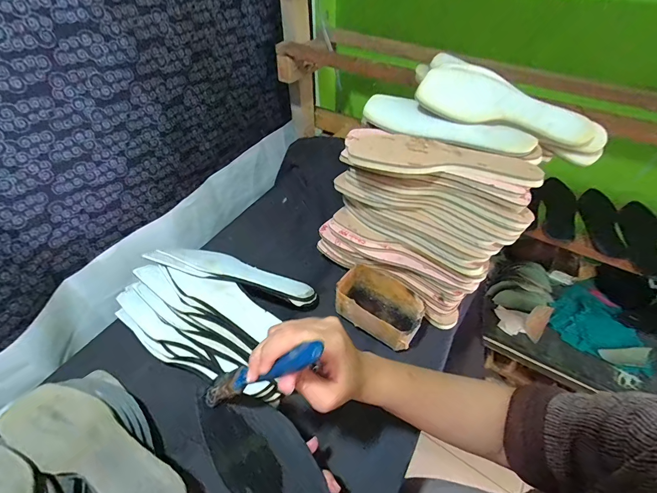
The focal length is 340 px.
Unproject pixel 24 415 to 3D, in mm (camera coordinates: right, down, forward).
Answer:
(-355, 197, 393)

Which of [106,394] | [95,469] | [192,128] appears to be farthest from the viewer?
[192,128]

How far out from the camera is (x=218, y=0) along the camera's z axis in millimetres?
692

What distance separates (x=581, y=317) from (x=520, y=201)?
0.595m

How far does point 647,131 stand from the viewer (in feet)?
1.773

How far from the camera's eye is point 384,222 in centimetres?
50.1

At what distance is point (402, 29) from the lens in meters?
1.430

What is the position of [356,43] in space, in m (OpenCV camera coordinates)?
(0.077, -0.558, 0.926)

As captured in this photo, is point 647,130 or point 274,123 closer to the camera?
point 647,130

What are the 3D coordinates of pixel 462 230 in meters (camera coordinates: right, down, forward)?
(0.178, -0.021, 0.445)

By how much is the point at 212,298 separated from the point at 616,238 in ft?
2.734

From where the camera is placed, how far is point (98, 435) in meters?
0.384

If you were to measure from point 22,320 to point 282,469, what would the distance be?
1.719ft

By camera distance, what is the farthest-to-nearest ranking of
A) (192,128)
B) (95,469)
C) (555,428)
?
(192,128) > (95,469) > (555,428)

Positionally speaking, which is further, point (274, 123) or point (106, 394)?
point (274, 123)

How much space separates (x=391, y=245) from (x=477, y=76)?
289 millimetres

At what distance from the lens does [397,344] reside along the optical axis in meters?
0.476

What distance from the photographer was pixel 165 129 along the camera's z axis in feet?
2.249

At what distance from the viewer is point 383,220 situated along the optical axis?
500 mm

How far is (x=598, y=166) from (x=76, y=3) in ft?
3.704

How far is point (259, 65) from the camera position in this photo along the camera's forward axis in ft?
2.777

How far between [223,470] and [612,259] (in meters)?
0.759

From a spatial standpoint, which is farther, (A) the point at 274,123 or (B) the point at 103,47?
(A) the point at 274,123
